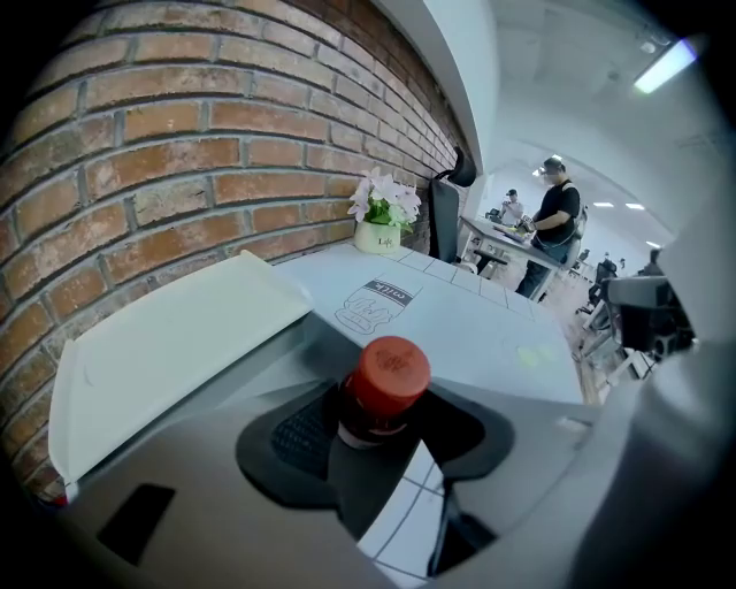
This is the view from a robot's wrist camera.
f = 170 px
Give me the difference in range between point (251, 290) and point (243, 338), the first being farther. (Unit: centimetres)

3.7 centimetres

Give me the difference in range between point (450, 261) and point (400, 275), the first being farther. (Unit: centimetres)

67.8 centimetres

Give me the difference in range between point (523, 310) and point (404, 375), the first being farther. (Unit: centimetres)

25.9 centimetres

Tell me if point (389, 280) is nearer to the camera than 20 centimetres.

nope

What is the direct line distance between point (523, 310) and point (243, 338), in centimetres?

49.5 centimetres

